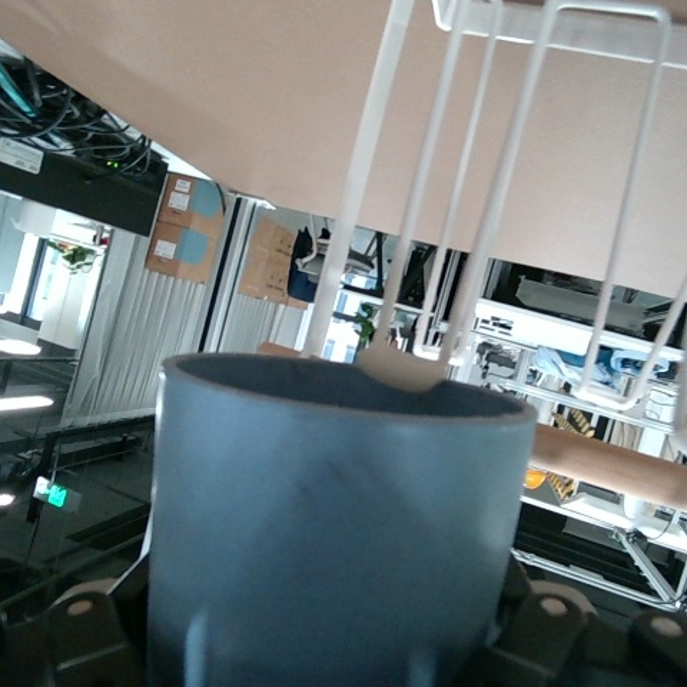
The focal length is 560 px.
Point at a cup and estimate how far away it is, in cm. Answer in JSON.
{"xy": [335, 530], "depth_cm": 9.4}
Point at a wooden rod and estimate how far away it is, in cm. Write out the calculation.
Pixel: (623, 471)
Opposite edges: (674, 509), (686, 466)
Apparent span = √((686 − 674)² + (509 − 466)²) = 45 px
Physical span ≈ 1.3 cm
Distance from the camera = focal length × physical span / apparent span = 560 × 1.3 / 45 = 16.2 cm
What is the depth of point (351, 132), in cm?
46.5
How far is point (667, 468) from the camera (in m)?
0.160
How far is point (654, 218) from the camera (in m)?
0.463
